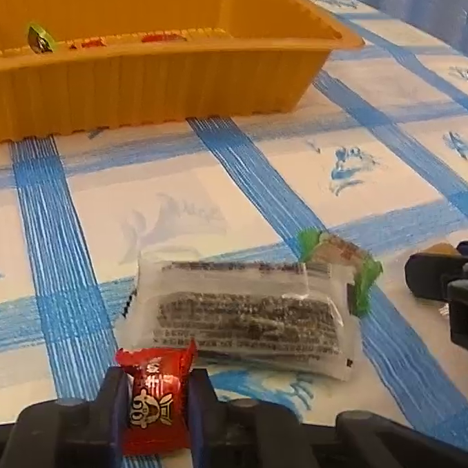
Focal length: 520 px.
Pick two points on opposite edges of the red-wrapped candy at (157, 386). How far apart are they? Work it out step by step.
Actual size ~ 3.4 cm
Edge pixels: (155, 348), (163, 456)
Size in pixels = sqrt((163 - 155)**2 + (456 - 348)**2) = 108 px
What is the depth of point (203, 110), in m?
0.330
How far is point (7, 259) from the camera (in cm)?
23.7
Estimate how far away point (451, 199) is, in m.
0.273
